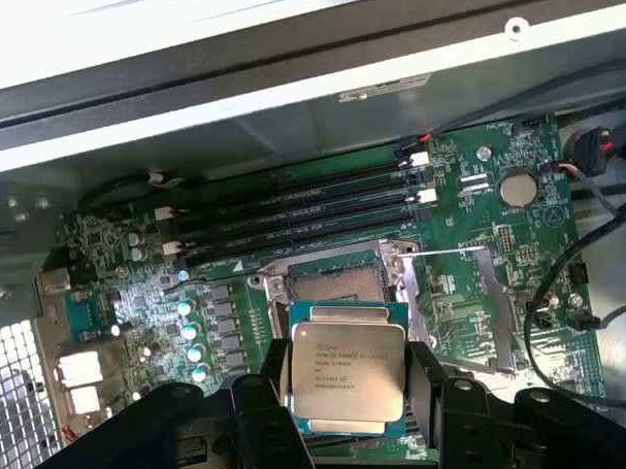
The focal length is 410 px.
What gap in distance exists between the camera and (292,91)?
0.302ft

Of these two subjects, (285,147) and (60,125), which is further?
(285,147)

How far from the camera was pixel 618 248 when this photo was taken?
0.809 ft

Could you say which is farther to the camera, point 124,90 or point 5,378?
point 5,378

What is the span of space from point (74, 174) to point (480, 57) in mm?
162

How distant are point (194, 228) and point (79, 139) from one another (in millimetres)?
154

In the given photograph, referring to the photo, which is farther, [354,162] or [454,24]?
[354,162]

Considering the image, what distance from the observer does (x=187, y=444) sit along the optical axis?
0.092 metres

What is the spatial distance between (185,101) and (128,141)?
0.056 feet

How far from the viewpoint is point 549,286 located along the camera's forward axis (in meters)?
0.210

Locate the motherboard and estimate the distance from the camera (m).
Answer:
(457, 207), 0.240 m

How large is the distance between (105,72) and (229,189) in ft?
0.512

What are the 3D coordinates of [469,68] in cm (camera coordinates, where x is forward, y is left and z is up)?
(13.2, -5.1, 5.4)

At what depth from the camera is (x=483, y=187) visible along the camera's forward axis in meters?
0.238

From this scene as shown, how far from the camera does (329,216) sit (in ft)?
0.792

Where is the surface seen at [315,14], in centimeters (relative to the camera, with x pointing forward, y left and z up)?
(8.9, 0.0, 4.8)

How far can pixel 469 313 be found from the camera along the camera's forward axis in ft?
0.791

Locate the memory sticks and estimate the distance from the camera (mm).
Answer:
(298,207), 245 mm

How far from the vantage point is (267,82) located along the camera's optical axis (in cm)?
9.2
